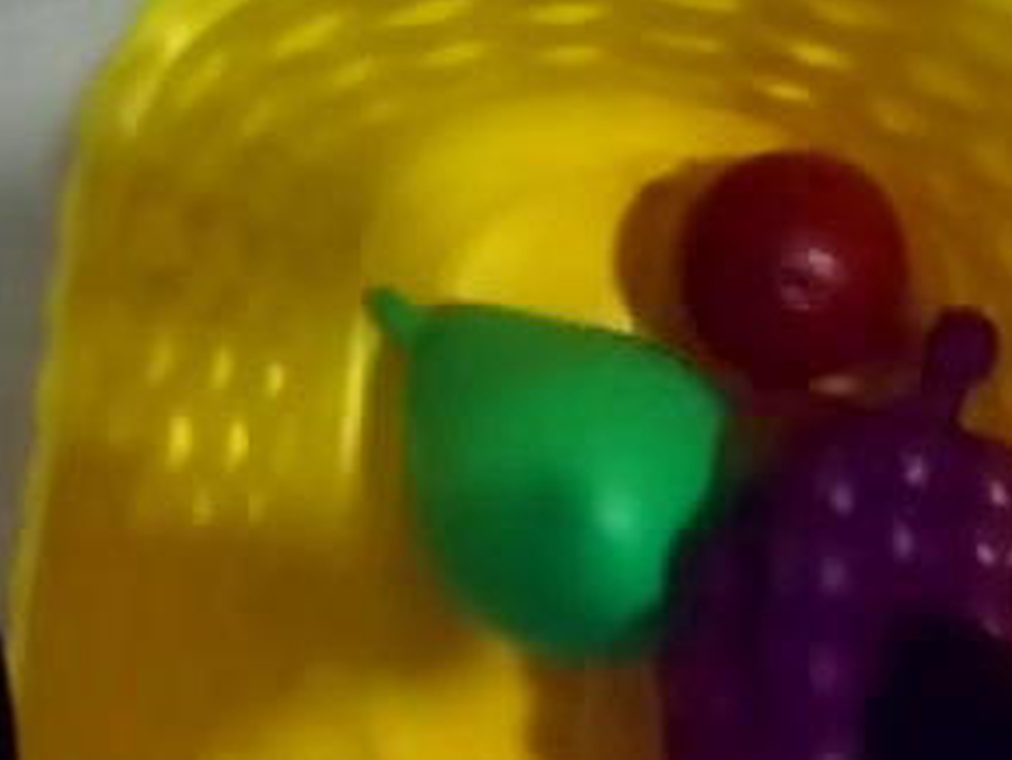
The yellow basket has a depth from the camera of 26.8 centimetres.
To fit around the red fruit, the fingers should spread 4.8 centimetres.
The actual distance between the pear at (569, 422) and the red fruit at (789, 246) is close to 5.8 centimetres.
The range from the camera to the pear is 26.8 centimetres.
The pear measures 6.2 centimetres across.
